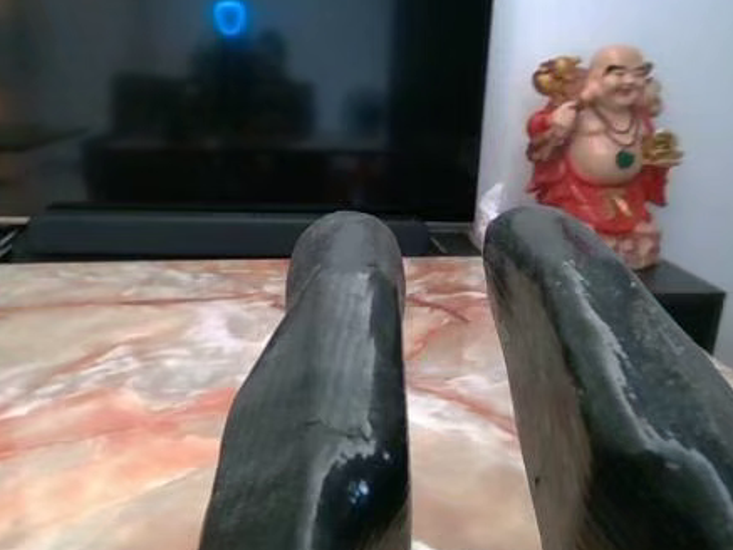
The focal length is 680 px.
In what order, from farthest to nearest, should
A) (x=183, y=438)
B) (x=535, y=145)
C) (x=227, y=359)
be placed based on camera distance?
(x=535, y=145) > (x=227, y=359) > (x=183, y=438)

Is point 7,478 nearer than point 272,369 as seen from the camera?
No

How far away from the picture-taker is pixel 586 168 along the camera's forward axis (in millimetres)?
1399

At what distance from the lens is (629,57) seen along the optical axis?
1353 millimetres

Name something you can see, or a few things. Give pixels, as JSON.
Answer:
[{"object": "television", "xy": [215, 59]}]

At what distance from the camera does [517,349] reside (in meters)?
0.092

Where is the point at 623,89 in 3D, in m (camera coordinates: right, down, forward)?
(0.529, -0.385, 1.378)

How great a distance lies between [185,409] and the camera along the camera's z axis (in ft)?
1.579

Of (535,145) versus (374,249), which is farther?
(535,145)

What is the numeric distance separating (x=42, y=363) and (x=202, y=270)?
0.882ft

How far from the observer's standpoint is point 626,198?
144.5 cm

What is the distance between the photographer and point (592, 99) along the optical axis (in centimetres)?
138.1

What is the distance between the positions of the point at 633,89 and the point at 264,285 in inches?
39.68

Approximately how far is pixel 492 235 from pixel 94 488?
0.370 m

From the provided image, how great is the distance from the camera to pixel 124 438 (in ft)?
1.458

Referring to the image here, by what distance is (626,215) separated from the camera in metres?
1.435

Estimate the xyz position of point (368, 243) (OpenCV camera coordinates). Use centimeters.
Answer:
(0.0, -0.4, 8.7)

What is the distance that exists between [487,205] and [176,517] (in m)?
1.220
